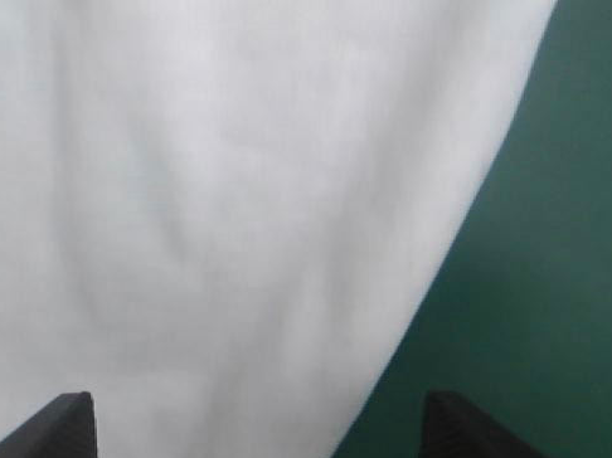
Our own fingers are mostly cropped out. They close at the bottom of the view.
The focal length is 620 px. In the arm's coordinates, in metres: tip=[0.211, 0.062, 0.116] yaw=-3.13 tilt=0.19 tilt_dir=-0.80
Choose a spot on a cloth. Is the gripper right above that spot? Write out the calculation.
Cloth: at (181, 210)
Where the gripper would land: (273, 355)
Gap right in the image ≈ -0.025 m
Gap up in the image ≈ 0.037 m
Image right, in the arm's axes = (cos(yaw), sin(yaw)) = (cos(-3.13), sin(-3.13)) = (-1.000, -0.012)
Image up, in the arm's axes = (-sin(yaw), cos(yaw)) = (0.012, -1.000)
Move = gap right × image right + gap up × image up = -0.025 × (-1.000, -0.012) + 0.037 × (0.012, -1.000) = (0.025, -0.037) m
Goal = tip + move = (0.211, 0.062) + (0.025, -0.037) = (0.236, 0.025) m
Distance to move = √(0.025² + (-0.037)²) = 0.045 m
Lined up (within 0.02 m)? 0.045 ≥ 0.02, so no
